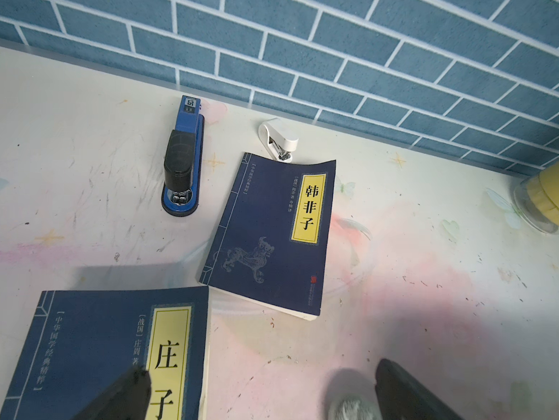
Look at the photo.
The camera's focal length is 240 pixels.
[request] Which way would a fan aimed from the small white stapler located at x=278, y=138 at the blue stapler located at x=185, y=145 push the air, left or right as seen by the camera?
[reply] left
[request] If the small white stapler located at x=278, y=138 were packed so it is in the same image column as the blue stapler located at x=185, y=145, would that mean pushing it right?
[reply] no
